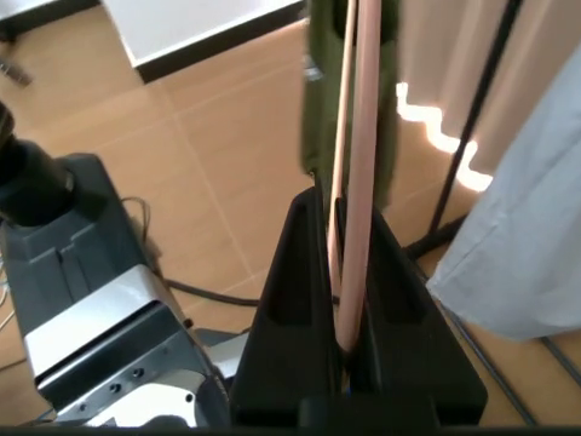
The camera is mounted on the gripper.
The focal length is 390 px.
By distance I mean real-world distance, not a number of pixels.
(1) Between the spot at pixel 116,386 and the spot at pixel 95,292, what's the distance?
Solution: Approx. 9.9 centimeters.
(2) How much greater is the camera distance to the spot at pixel 563,408 than to the spot at pixel 159,316?
Solution: Approx. 41.3 centimeters.
(3) How far into the scene is the spot at pixel 109,33, counting from the camera?
Solution: Approx. 205.7 centimeters.
